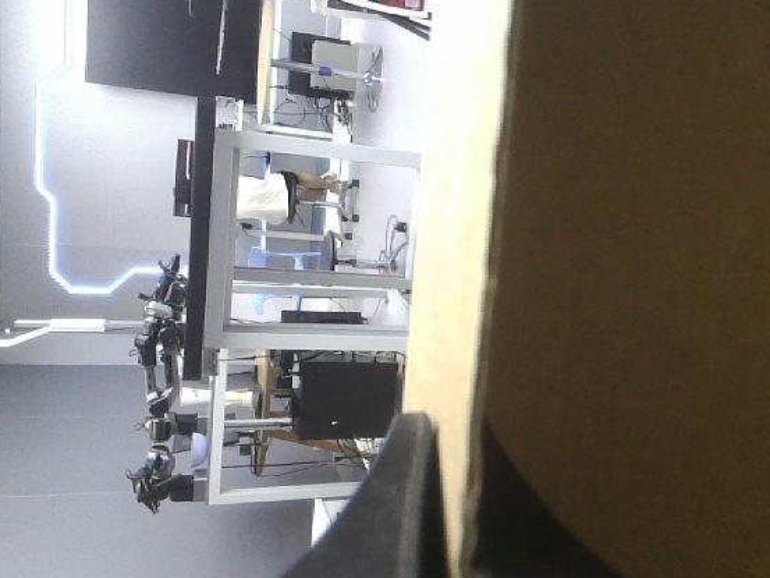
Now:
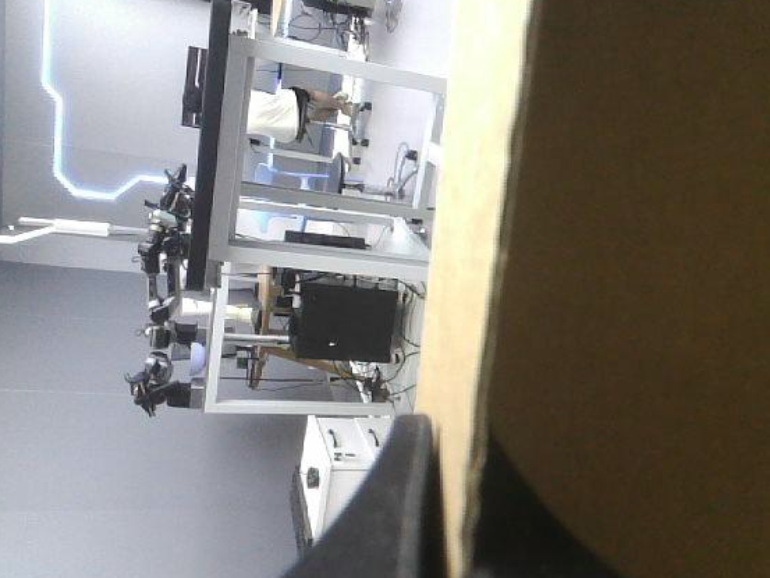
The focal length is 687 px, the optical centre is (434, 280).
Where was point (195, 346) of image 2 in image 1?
[196, 436]
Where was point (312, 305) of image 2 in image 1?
[312, 384]
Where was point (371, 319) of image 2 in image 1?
[372, 393]
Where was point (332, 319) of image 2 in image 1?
[332, 397]
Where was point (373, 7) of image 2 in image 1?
[355, 90]
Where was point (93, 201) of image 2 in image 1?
[90, 297]
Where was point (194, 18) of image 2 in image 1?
[181, 113]
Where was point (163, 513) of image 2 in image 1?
out of view
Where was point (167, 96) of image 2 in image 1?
[159, 189]
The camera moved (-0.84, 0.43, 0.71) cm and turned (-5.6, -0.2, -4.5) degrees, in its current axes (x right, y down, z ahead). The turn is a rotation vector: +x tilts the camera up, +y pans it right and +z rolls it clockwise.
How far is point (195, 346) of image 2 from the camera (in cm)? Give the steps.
Match in image 1: (196, 436)
Lens distortion: small
Without the rotation = (196, 436) rotated by (5.6, 0.2, 4.5) degrees = (194, 348)
Shift in y = 348 − 346 = 2 px, too small to triangulate
Depth ≈ 249.6 cm
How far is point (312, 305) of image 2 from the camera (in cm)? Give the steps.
Match in image 1: (312, 384)
Lens distortion: small
Without the rotation = (312, 384) rotated by (5.6, 0.2, 4.5) degrees = (311, 306)
Shift in x = 311 − 312 = -1 px, too small to triangulate
Depth ≈ 278.2 cm
